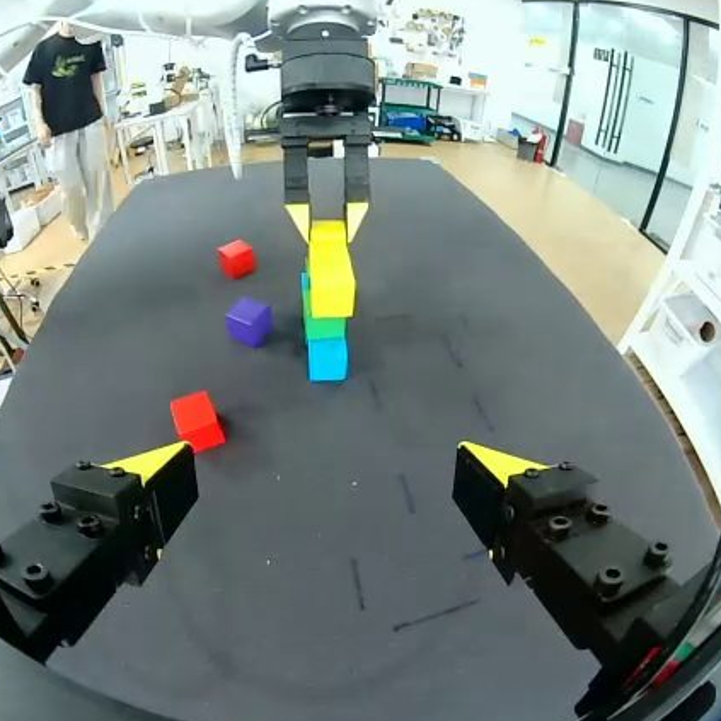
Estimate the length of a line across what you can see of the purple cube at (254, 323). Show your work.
Real size ≈ 3.9 cm
Edges: (230, 311), (268, 330)
Size in pixels = √((268 - 230)² + (330 - 311)²) = 42 px
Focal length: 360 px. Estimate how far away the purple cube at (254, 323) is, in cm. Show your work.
Depth = focal length · real size / size in pixels = 360 · 3.9 / 42 = 33.4 cm
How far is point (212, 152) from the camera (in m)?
3.165
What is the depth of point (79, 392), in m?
0.271
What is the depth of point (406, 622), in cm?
15.7
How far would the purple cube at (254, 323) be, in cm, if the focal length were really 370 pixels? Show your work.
Depth = focal length · real size / size in pixels = 370 · 3.9 / 42 = 34.4 cm
